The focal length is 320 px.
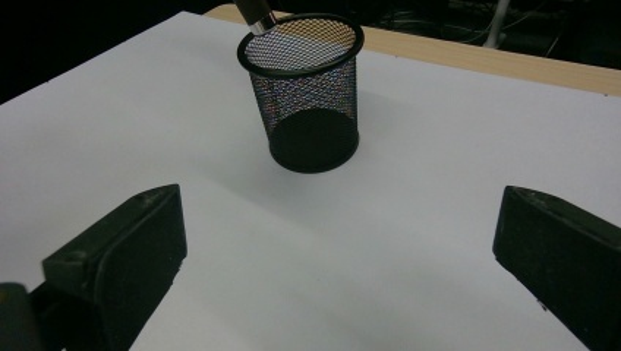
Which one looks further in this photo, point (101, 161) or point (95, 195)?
point (101, 161)

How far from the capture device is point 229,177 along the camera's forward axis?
0.28 m

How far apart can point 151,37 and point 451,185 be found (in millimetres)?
490

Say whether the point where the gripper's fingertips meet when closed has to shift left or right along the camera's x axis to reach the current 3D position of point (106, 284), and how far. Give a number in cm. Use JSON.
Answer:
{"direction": "left", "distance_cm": 4.4}

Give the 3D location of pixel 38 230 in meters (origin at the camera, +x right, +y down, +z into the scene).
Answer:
(-0.226, 0.046, 0.263)

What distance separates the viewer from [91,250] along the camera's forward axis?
0.05 m

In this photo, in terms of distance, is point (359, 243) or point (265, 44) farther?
point (265, 44)

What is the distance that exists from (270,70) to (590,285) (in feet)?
0.60

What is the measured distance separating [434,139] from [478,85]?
0.10m

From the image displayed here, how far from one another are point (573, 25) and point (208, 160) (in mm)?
964

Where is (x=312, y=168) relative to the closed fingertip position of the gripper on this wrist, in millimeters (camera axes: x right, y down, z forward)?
(-6, -12, 155)

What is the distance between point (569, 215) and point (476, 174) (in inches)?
7.63

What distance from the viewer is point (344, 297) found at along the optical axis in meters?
0.20

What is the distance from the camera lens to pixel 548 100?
0.965ft

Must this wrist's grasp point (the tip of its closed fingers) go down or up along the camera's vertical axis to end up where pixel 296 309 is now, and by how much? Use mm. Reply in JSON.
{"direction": "down", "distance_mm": 77}

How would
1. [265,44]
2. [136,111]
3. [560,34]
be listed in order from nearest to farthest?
[265,44]
[136,111]
[560,34]

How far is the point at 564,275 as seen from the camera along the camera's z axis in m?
0.07

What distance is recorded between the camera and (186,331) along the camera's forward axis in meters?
0.20

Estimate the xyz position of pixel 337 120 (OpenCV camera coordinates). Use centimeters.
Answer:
(2.1, -4.1, 24.0)

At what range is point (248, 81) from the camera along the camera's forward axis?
380mm

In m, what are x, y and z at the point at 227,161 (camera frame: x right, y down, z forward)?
(-0.075, -0.012, 0.291)

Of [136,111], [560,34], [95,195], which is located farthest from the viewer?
[560,34]

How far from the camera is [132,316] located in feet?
0.20

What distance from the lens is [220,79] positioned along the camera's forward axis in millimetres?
388

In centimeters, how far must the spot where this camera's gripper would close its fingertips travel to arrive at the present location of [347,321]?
11.2

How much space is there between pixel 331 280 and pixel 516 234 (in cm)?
14.2
